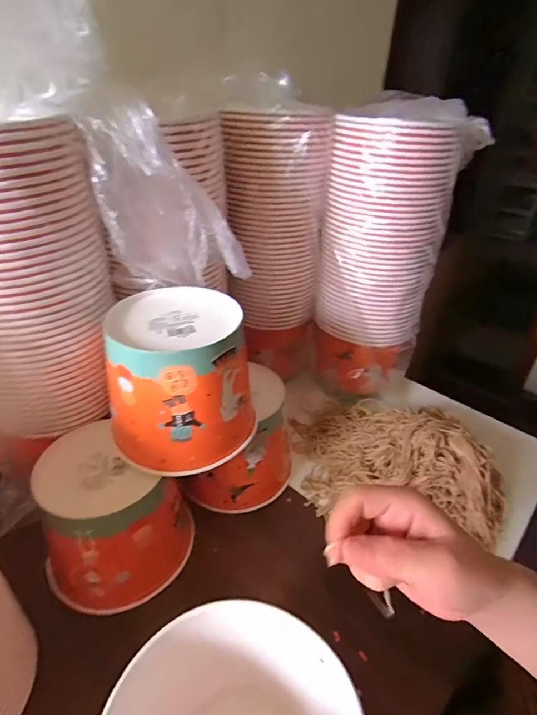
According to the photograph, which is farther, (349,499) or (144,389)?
(144,389)

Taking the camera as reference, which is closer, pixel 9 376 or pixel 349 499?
pixel 349 499

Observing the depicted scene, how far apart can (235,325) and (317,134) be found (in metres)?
0.284

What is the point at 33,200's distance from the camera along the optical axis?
35.0cm

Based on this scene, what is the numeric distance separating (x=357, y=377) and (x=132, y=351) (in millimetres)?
423

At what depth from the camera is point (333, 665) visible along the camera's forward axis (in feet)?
0.950

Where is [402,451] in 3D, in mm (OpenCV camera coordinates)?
(174, 122, 543)

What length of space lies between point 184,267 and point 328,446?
340 mm

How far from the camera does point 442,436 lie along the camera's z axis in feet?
1.811

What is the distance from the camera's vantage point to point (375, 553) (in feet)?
0.723

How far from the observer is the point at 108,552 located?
0.401m

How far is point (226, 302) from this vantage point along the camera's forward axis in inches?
17.12

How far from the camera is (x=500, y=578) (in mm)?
233

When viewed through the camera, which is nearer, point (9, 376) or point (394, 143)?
point (9, 376)

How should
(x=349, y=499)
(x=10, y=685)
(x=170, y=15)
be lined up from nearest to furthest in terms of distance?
(x=349, y=499) → (x=10, y=685) → (x=170, y=15)

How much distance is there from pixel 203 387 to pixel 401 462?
0.294 metres

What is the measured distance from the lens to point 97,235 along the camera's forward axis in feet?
1.368

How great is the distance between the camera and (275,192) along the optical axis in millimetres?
559

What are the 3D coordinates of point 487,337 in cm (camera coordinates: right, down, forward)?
(92.3, -8.3, 176.2)

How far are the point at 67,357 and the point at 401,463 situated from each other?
41.1cm

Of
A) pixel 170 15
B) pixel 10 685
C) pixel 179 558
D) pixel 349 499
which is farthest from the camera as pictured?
pixel 170 15

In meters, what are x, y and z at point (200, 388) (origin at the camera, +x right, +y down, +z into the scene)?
(-0.061, 0.028, 0.381)

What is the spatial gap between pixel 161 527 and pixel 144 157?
1.193ft
